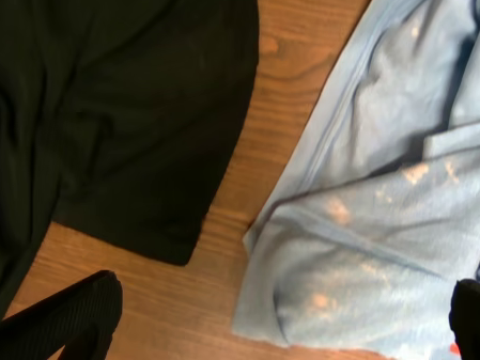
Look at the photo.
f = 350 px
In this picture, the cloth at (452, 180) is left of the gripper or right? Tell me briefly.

The cloth at (452, 180) is positioned to the gripper's right.

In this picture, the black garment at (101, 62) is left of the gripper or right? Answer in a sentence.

The black garment at (101, 62) is positioned to the gripper's left.

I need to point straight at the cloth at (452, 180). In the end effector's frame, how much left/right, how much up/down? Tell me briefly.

Move the gripper 0.094m to the right and 0.020m down.

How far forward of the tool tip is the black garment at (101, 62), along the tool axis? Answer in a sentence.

Moving straight along its axis, the tool tip reaches the level of the black garment at (101, 62) after 0.170m.

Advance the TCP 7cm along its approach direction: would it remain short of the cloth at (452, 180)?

yep

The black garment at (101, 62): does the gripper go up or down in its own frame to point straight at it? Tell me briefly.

The gripper should go up.

